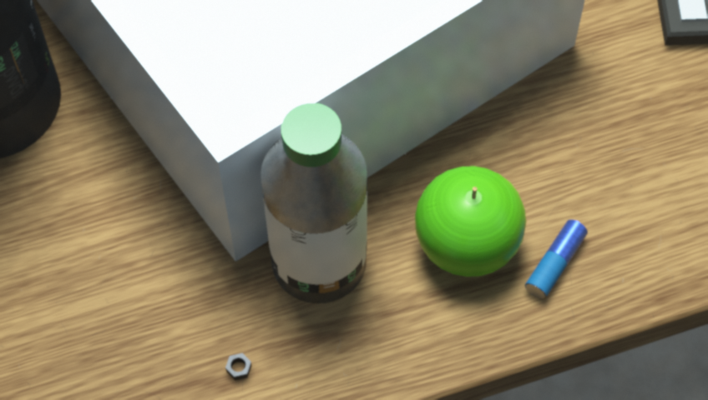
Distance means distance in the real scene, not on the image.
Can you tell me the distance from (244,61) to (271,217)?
17.8 cm

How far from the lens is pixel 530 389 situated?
1799 mm

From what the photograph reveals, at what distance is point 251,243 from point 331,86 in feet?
0.417

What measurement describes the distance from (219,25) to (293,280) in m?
0.199

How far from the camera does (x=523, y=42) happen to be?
89.3 centimetres

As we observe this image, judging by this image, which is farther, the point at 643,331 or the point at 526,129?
the point at 526,129

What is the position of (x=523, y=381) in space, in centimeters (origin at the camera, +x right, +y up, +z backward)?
(9.9, -10.6, -86.2)

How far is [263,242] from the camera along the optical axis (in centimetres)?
88.0

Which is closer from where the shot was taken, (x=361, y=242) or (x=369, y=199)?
(x=361, y=242)

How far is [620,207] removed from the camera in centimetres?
89.1

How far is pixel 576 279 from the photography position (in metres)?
0.869

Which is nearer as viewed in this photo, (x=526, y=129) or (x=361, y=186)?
(x=361, y=186)

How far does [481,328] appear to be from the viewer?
85.5 cm

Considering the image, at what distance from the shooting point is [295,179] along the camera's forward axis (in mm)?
755

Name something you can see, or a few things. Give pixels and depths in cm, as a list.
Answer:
- battery [556, 259]: 85.9 cm

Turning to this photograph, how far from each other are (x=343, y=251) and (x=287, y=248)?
1.21 inches

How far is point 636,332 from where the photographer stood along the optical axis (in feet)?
2.805

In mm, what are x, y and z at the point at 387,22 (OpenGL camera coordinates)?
(22, 114, -951)
